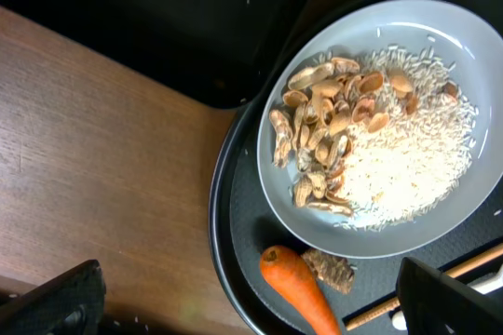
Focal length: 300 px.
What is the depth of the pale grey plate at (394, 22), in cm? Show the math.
Real span ≈ 18.8 cm
Edge pixels: (288, 228), (490, 27)
Span in the image = sqrt((490 - 288)^2 + (228 - 27)^2) = 285 px
Depth = focal length * real span / span in the image = 300 * 18.8 / 285 = 19.8 cm
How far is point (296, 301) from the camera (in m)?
0.248
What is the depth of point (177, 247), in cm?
25.7
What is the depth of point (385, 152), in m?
0.212
